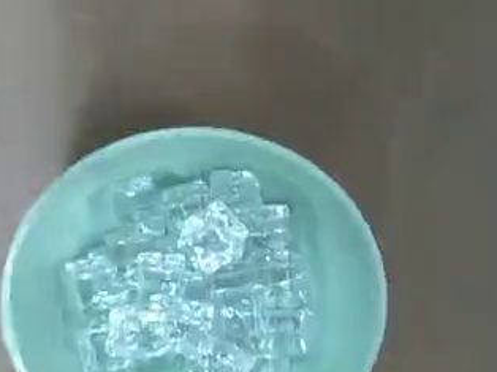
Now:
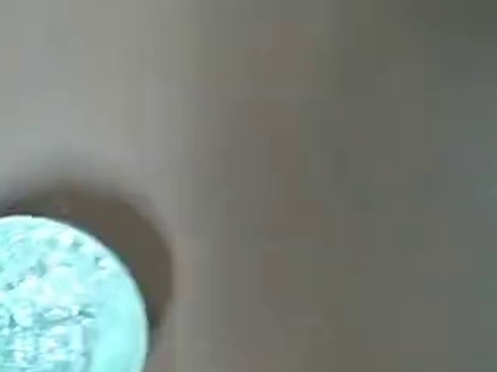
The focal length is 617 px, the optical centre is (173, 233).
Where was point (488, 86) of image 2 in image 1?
out of view
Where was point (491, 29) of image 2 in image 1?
out of view
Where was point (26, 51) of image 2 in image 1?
out of view
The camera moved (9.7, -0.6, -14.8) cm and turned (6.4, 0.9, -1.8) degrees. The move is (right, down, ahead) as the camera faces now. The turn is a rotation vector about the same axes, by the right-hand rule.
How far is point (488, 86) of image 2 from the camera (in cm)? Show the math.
Match in image 1: out of view, so can't triangulate
Estimated depth ≈ 37.6 cm
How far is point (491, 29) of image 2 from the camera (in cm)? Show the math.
Match in image 1: out of view, so can't triangulate
Estimated depth ≈ 36.9 cm
